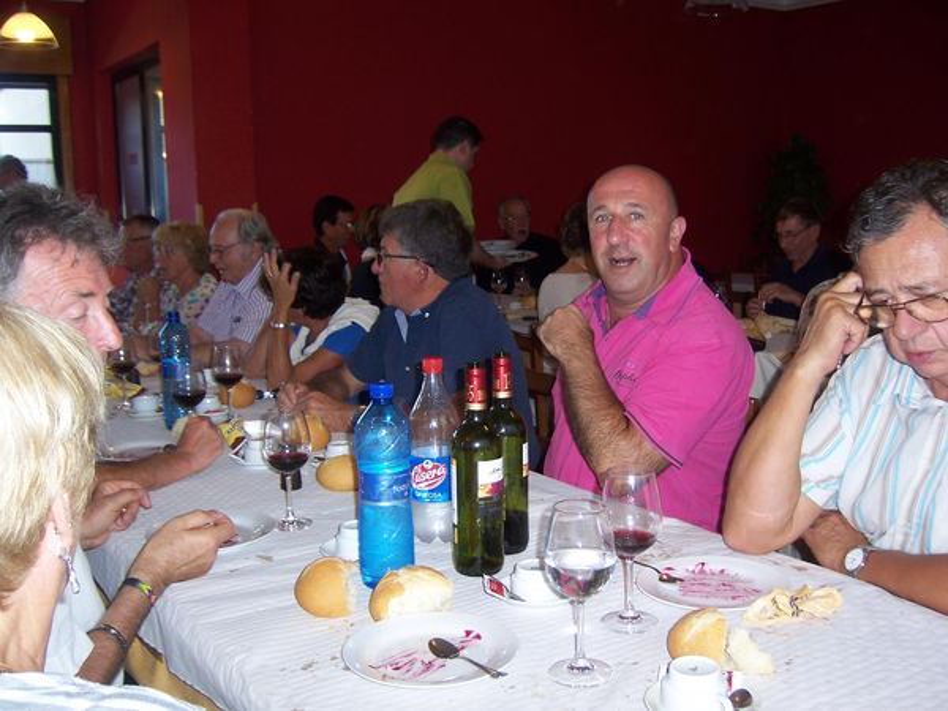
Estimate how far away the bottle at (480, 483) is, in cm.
139.7
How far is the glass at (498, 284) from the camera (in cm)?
520.0
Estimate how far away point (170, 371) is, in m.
2.461
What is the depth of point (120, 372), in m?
2.732
